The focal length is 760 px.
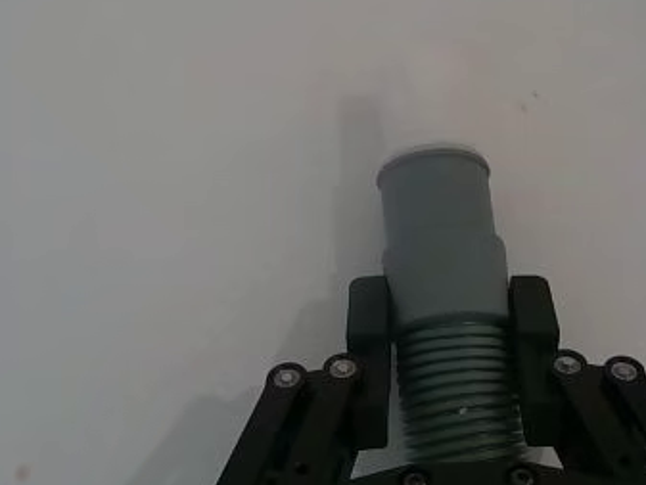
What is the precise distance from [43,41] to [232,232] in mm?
79

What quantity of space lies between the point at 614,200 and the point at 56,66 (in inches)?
5.93

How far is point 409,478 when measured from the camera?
0.349 ft

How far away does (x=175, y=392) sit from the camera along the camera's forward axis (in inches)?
6.88

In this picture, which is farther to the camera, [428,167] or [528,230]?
[528,230]

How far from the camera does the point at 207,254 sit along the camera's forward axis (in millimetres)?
187

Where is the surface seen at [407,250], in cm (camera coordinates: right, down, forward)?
(1.8, 0.2, 15.6)

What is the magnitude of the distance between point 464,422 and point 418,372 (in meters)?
0.01

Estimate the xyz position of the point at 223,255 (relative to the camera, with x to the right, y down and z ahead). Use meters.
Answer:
(-0.023, 0.003, 0.186)

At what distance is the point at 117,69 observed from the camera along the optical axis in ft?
0.68

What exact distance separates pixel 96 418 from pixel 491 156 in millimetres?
112

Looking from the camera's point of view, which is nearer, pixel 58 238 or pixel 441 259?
pixel 441 259

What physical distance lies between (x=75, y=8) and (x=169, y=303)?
92mm

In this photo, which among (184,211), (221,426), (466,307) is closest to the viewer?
(466,307)

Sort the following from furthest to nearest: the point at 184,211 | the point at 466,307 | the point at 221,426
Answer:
the point at 184,211 > the point at 221,426 > the point at 466,307

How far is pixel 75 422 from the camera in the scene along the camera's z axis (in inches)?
6.86

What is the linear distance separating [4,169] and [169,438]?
81mm

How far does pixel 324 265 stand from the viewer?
7.20 inches

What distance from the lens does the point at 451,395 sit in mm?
146

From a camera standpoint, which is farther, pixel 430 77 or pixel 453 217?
pixel 430 77

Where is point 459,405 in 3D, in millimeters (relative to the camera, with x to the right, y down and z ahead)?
(26, 32, 145)

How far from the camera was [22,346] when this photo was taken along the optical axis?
0.18 metres

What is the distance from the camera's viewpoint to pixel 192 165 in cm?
19.6
